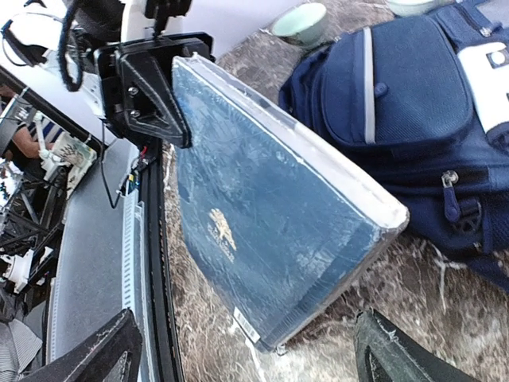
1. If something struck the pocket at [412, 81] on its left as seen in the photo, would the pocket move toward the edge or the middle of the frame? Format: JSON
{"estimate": "the edge"}
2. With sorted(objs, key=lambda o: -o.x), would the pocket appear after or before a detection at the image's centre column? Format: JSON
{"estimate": "before"}
